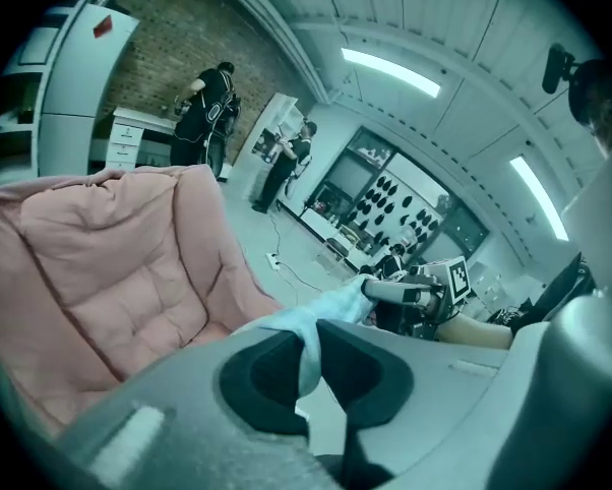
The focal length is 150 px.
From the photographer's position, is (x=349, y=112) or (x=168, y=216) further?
(x=349, y=112)

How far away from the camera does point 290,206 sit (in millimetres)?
3540

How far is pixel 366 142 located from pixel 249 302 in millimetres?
3849

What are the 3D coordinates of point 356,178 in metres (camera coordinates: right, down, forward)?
(1.130, -1.501, 3.202)

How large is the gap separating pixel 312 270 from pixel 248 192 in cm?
184.2

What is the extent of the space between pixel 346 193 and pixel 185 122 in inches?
122.90

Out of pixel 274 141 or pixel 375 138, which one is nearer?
pixel 274 141

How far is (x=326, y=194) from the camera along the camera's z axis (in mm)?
3469

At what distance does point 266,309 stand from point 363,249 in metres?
3.061

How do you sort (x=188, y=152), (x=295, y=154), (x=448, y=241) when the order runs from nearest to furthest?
(x=188, y=152) < (x=295, y=154) < (x=448, y=241)

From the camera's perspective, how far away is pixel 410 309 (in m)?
0.207

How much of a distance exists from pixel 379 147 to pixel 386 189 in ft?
3.184

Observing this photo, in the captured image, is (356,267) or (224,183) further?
(356,267)

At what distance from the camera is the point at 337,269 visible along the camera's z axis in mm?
2698

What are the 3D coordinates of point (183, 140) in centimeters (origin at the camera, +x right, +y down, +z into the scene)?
(-116.1, -97.9, 105.5)

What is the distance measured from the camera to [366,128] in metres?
2.876

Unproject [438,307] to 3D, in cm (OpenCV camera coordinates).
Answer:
(19.8, 9.5, 17.8)

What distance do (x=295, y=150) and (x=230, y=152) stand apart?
1235mm

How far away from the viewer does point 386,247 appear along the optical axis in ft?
8.765

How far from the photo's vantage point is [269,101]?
2.131 m

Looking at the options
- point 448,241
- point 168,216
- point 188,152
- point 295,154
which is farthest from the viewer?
point 448,241

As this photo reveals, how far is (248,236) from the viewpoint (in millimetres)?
1889

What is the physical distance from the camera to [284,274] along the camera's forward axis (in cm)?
172.1
